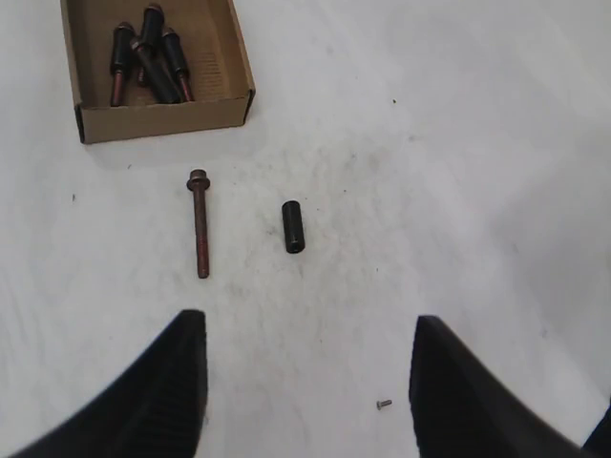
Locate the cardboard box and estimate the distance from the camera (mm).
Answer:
(160, 116), 345 mm

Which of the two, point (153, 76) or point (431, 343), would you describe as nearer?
point (431, 343)

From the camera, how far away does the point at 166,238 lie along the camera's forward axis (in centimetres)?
34.1

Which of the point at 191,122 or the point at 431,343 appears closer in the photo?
the point at 431,343

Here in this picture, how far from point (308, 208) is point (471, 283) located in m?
0.15

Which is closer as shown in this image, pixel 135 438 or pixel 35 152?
pixel 135 438

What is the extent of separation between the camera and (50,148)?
13.48 inches

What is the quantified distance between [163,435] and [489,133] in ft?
1.46

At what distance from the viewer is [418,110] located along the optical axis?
1.493 ft

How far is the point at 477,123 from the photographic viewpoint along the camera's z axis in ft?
1.53

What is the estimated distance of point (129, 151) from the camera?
1.179 ft

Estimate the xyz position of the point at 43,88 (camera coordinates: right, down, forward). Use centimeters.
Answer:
(-19.8, -9.1, 35.9)

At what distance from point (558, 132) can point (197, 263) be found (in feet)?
1.27

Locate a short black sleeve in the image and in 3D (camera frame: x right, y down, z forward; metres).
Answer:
(294, 227), at (-0.009, 0.014, 0.345)

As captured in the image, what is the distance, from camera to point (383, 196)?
407 mm

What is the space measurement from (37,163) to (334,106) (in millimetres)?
243

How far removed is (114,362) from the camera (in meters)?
0.30

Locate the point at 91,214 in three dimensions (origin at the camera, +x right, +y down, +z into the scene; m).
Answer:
(-0.151, 0.004, 0.332)

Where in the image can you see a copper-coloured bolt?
(200, 224)

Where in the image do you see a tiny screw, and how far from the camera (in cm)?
[385,404], 33.6 cm

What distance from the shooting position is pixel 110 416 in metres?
0.08
